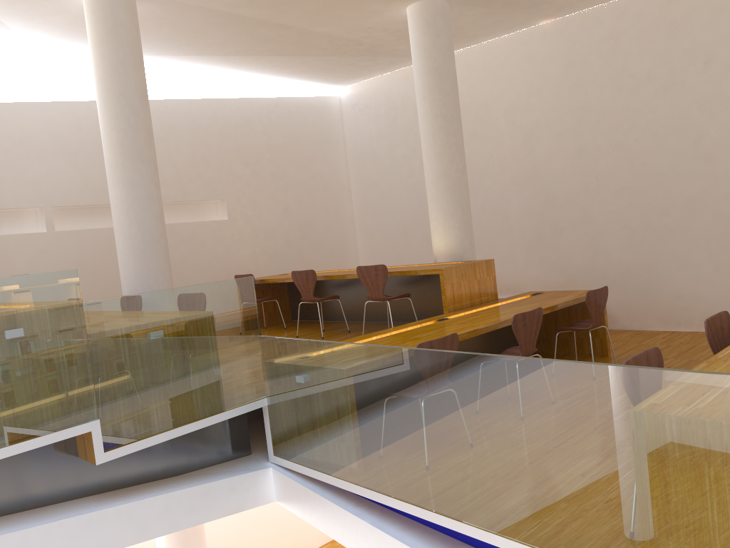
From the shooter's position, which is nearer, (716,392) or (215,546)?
(716,392)

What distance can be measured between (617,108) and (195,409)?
536cm

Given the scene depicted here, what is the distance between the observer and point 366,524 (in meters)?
3.28

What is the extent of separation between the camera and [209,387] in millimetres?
3700

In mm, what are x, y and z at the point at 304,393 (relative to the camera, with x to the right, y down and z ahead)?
(-353, 692, 3663)

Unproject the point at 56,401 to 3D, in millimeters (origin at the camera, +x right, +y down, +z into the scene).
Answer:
(-1488, 614, 3050)

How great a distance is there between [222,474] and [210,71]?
5666 millimetres

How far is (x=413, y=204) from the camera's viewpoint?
880 centimetres

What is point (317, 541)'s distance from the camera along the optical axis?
8.92m

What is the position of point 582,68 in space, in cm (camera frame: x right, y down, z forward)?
(236, -223, 687)

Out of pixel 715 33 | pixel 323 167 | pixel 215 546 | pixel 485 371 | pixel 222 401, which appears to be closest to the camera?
pixel 485 371

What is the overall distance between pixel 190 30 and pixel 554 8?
3795 millimetres

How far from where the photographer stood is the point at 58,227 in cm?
688

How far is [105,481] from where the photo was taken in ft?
11.3

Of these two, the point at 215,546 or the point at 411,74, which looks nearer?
the point at 215,546

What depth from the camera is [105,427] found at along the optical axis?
3.23 m

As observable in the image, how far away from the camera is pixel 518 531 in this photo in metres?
2.57

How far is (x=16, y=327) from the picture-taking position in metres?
2.93

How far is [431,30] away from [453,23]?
89cm

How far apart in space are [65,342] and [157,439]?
740 millimetres

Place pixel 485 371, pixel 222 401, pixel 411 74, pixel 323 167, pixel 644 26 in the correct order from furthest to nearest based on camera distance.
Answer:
pixel 323 167 > pixel 411 74 > pixel 644 26 > pixel 222 401 > pixel 485 371

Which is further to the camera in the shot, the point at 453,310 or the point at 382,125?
the point at 382,125

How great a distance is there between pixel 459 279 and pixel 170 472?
2.86m
